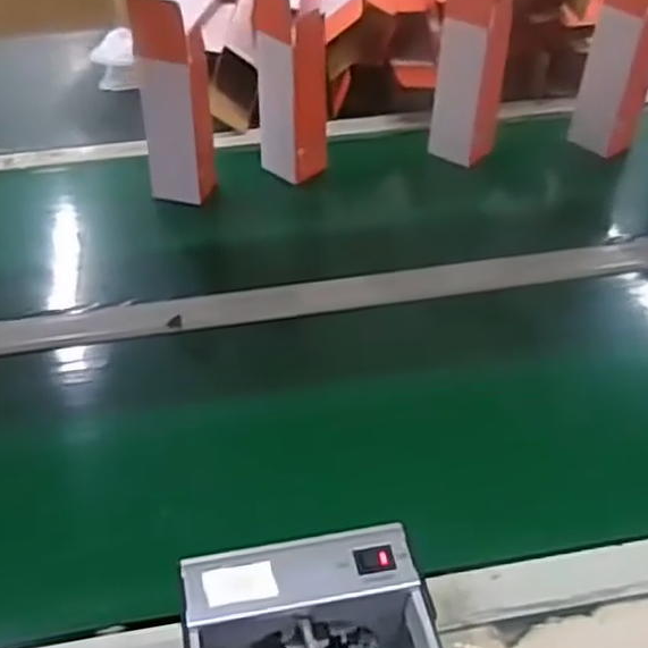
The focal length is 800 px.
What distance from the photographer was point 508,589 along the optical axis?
561mm

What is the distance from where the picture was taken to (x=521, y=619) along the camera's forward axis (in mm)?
539

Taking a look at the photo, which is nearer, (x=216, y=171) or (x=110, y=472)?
(x=216, y=171)

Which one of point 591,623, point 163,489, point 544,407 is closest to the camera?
point 591,623

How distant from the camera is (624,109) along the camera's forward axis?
995 millimetres

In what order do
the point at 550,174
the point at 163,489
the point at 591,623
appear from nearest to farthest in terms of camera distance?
the point at 591,623, the point at 550,174, the point at 163,489

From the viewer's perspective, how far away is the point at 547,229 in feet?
3.901

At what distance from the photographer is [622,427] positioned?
862 mm

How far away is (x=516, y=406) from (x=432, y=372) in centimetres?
10.0

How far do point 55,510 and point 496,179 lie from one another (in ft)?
2.910

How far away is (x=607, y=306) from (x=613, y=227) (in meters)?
0.303

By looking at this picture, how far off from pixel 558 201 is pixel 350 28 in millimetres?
388

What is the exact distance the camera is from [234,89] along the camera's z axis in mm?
1039

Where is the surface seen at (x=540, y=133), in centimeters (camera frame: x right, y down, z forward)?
(30.5, -26.9, 114.3)

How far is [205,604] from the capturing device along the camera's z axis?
397 millimetres

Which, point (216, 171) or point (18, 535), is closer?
point (216, 171)

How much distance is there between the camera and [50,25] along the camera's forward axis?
1.808 metres

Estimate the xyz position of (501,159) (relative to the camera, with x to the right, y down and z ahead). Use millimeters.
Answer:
(258, -241, 1181)

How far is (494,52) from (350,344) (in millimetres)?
368

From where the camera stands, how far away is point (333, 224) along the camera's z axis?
1.052 meters

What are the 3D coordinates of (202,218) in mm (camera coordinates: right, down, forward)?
(-153, -132, 992)

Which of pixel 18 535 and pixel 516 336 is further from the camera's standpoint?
pixel 18 535

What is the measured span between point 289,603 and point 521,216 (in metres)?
0.909
